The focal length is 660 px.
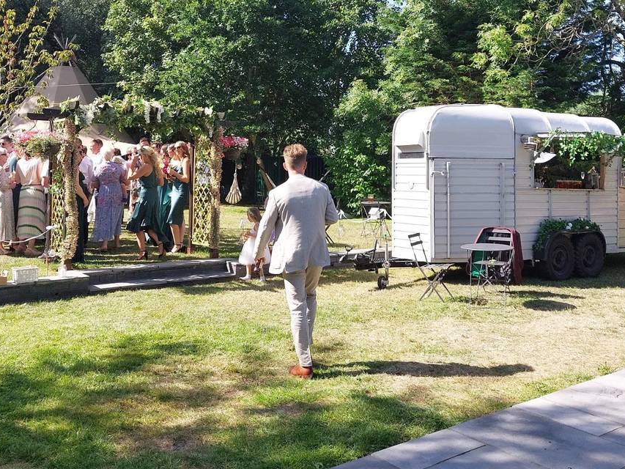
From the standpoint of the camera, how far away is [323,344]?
6.13 m

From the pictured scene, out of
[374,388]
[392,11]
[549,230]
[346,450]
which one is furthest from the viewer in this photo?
[392,11]

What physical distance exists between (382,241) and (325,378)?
8925mm

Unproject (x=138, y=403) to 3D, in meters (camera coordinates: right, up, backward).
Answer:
(-1.23, -1.19, -4.63)

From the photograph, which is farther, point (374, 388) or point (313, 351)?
point (313, 351)

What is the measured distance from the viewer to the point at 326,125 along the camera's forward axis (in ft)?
83.0

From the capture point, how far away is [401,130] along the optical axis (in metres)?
9.71

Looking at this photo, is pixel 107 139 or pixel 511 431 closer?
pixel 511 431

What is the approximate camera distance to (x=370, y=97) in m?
20.8

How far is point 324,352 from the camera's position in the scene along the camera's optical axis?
591 cm

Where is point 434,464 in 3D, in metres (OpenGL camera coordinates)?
(0.66, -1.26, -3.57)

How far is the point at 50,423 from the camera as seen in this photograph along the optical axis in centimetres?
424

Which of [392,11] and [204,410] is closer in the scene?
[204,410]

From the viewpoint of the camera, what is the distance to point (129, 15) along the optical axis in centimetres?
2696

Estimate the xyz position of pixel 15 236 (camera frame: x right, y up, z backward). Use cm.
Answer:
(-475, -3, -1055)

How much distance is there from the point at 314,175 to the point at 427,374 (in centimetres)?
2068

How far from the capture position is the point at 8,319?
271 inches

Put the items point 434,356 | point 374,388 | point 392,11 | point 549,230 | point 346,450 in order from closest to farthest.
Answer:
point 346,450 → point 374,388 → point 434,356 → point 549,230 → point 392,11

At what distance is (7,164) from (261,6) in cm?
1419

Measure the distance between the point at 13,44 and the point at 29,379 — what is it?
28.0ft

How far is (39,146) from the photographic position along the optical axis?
9.30 m

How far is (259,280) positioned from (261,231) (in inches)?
173

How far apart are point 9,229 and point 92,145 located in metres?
1.97
